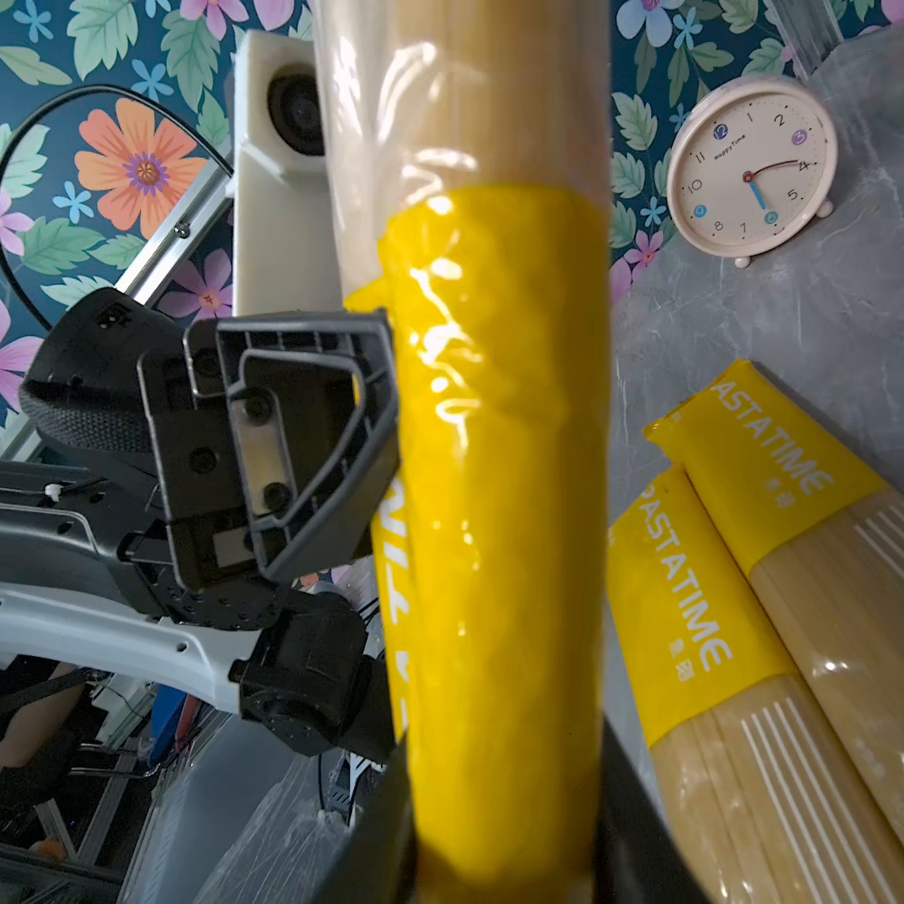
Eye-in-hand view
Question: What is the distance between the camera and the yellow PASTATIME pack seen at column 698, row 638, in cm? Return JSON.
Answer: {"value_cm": 26.6}

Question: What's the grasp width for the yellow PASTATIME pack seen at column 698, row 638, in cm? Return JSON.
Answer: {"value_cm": 7.8}

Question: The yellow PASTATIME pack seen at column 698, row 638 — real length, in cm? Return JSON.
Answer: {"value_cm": 12.6}

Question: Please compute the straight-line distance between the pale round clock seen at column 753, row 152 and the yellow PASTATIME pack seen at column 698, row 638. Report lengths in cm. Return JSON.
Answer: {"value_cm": 35.2}

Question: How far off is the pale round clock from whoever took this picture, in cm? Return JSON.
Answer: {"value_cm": 40.2}

